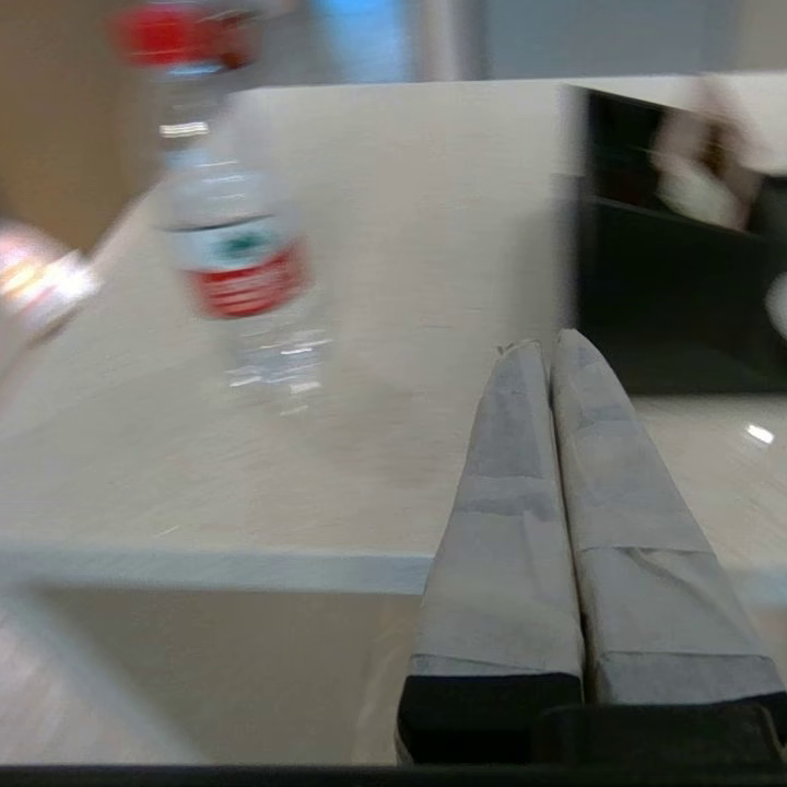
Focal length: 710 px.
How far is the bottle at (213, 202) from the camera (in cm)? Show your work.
Actual size ≈ 5.6 cm
Edges: (162, 223), (270, 179)
Size in the image = √((270 − 162)² + (223 − 179)²) = 117 px
Distance from the camera = focal length × actual size ÷ size in the image = 710 × 5.6 ÷ 117 = 34.0 cm
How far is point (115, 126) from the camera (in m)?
2.24
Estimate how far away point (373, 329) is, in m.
0.47
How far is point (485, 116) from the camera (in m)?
0.69
